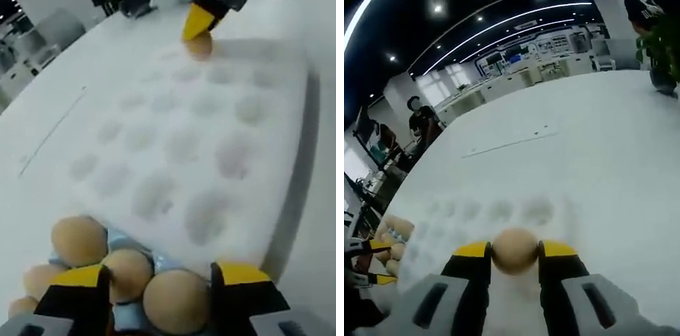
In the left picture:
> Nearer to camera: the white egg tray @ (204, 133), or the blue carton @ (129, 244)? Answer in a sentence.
For the white egg tray @ (204, 133) versus the blue carton @ (129, 244), closer to the camera is the blue carton.
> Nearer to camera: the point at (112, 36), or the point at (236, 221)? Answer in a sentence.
For the point at (112, 36) versus the point at (236, 221), closer to the camera is the point at (236, 221).
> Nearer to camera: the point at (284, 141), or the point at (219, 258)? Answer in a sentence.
For the point at (284, 141) versus the point at (219, 258), closer to the camera is the point at (219, 258).
